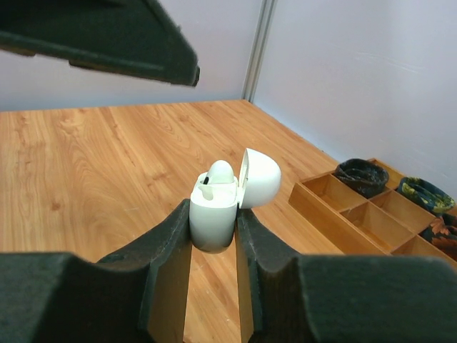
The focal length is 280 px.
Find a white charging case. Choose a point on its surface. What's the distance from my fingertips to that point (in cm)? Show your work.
Where the fingertips would meet: pixel (214, 206), depth ~ 14.9 cm
White charging case: pixel (211, 217), depth ~ 11.4 cm
Forward = object depth - fingertip depth = 11.4 - 14.9 = -3.5 cm
Right of the fingertips ~ 0.0 cm
Down from the fingertips ~ 0.0 cm
Distance = sqrt(forward**2 + right**2 + down**2) = sqrt((-3.5)**2 + 0.0**2 + 0.0**2) = 3.5 cm
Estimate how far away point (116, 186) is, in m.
0.46
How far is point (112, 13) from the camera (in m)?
0.10
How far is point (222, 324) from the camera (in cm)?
30.3
